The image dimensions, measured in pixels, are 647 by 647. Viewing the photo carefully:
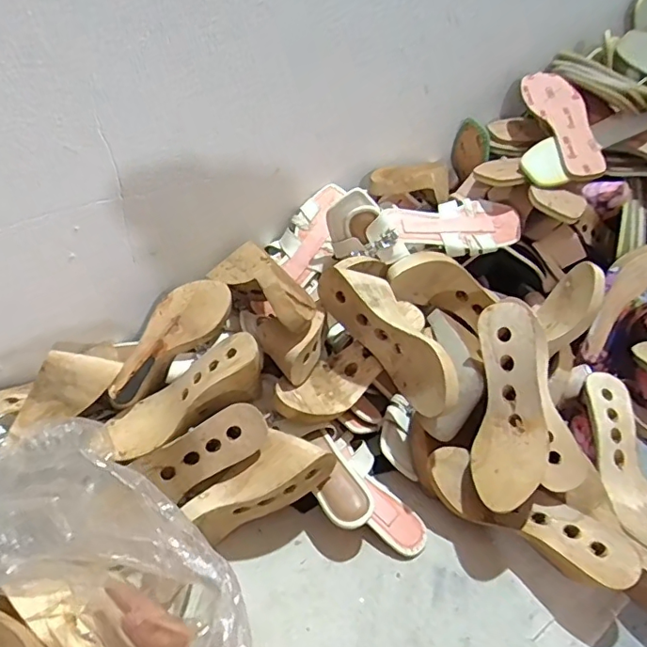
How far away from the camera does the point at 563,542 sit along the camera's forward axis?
22.13 inches

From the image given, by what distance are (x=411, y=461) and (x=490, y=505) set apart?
118 mm

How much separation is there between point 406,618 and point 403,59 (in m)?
0.733

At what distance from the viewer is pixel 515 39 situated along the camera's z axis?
82.4 cm

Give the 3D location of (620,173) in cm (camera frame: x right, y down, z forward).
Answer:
(48.1, -24.3, 85.7)

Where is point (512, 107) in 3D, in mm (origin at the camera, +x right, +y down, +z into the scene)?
(332, -378, 925)

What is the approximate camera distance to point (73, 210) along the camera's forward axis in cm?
61.0

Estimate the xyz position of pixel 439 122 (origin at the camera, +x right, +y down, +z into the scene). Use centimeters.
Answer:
(19.3, -33.4, 87.9)

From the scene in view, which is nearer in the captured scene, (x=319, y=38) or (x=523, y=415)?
(x=523, y=415)

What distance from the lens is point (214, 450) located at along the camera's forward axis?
58.3 cm

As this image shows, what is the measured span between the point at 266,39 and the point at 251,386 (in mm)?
417

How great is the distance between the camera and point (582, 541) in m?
0.557

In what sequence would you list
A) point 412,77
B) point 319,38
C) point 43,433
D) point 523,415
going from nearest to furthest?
point 43,433, point 523,415, point 319,38, point 412,77

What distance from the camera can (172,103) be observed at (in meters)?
0.614

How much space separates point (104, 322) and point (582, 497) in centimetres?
65.0

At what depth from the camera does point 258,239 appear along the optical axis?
78.8 centimetres

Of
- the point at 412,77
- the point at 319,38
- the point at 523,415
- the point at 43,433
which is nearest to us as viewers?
the point at 43,433

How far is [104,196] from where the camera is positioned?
2.034 feet

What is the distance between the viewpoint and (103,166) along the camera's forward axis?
601 mm

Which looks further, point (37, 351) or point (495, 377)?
point (37, 351)

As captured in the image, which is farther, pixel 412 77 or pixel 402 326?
pixel 412 77

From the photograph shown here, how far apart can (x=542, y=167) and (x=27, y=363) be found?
836 millimetres

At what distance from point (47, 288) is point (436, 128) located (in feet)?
2.113
